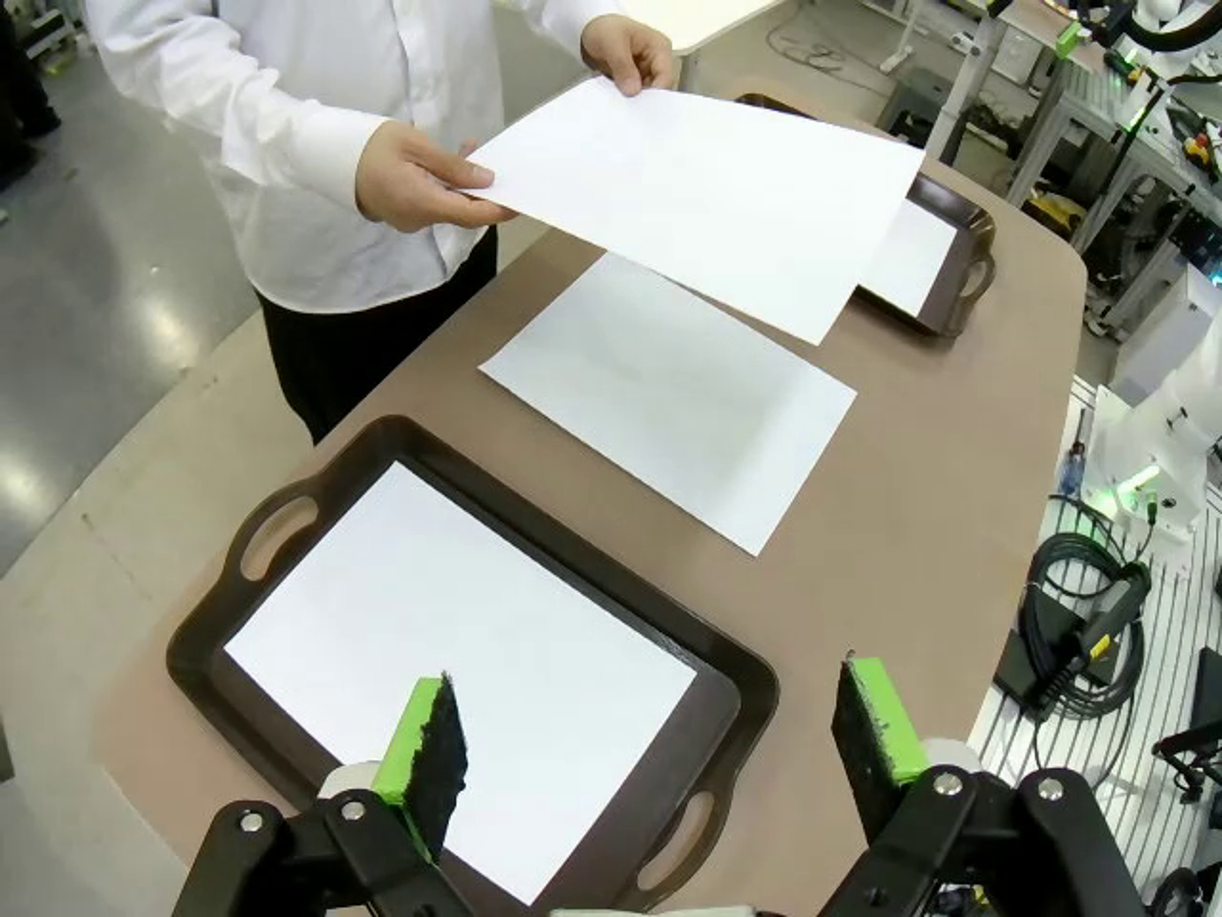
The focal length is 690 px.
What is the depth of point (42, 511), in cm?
136.0
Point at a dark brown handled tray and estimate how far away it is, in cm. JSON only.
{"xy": [707, 740], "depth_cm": 47.5}
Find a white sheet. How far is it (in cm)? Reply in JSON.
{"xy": [659, 381], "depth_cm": 63.1}
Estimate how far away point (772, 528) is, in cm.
57.0
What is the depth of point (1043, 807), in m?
0.080
